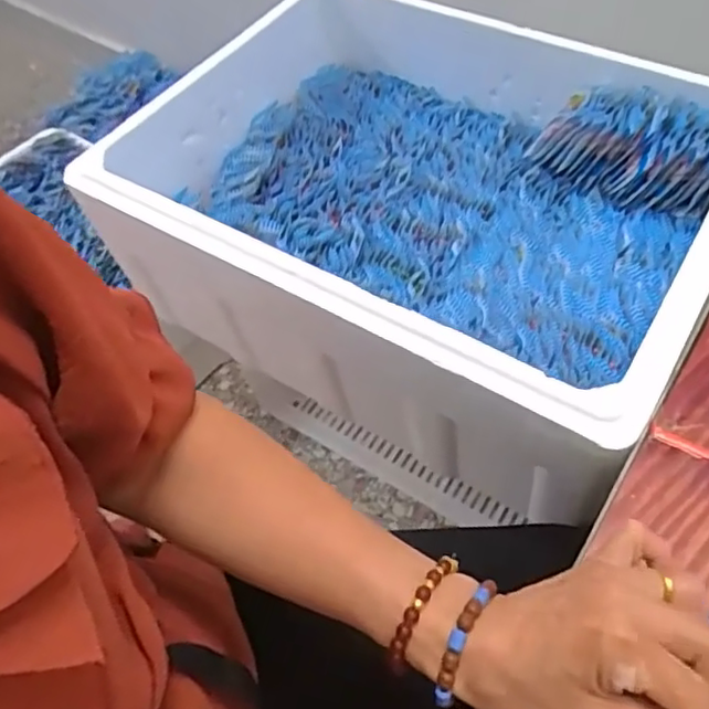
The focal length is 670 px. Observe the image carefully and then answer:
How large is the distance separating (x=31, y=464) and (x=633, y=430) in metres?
0.35

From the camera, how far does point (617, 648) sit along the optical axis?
28.4cm

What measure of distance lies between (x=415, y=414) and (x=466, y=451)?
2.16 inches

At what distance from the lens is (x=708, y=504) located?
0.40 metres

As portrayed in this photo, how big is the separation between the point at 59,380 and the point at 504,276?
47.6cm

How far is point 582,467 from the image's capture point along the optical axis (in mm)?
474

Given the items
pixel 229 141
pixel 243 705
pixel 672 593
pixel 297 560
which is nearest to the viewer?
pixel 672 593

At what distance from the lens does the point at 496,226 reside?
70.3cm

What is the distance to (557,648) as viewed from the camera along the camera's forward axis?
300 millimetres

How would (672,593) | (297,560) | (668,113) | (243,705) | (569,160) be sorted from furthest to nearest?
(569,160) > (668,113) > (243,705) > (297,560) > (672,593)

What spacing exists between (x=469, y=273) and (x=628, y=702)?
0.44 metres

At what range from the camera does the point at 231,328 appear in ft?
2.37

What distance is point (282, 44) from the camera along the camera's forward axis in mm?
779

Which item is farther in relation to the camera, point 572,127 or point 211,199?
point 211,199

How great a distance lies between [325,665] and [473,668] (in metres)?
0.20

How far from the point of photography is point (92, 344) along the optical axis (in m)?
0.27

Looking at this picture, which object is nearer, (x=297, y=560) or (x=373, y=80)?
(x=297, y=560)

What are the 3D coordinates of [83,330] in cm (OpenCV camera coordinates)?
(-10.1, -1.0, 26.6)

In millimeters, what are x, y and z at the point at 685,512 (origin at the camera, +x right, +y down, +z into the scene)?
(204, 97, 400)

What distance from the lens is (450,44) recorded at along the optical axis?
753mm

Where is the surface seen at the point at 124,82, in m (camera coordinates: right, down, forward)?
(-0.521, -0.626, 1.555)

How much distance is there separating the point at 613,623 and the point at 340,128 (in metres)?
0.68

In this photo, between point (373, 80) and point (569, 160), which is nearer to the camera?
point (569, 160)
